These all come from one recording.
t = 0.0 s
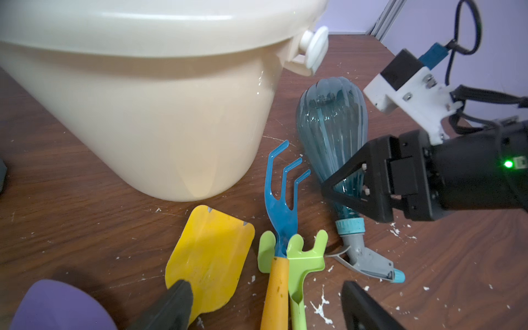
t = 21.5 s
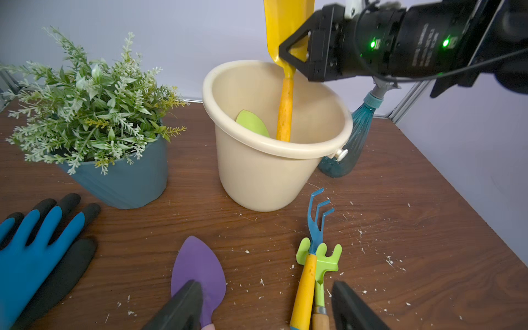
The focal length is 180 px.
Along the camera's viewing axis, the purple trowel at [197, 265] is two hundred seventy-two millimetres out.
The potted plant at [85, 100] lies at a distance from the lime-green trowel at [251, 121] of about two hundred thirty millimetres.
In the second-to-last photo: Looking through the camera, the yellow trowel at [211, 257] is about one hundred eighty-eight millimetres away.
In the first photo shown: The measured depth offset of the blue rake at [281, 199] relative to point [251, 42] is one hundred forty-two millimetres.
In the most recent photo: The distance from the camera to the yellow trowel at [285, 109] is three hundred one millimetres.
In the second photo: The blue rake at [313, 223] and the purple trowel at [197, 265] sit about two hundred millimetres from each other.
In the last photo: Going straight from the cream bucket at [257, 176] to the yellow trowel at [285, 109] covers one hundred eighteen millimetres.
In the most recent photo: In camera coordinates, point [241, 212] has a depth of three hundred forty-six millimetres.
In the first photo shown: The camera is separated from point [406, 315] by two hundred millimetres.
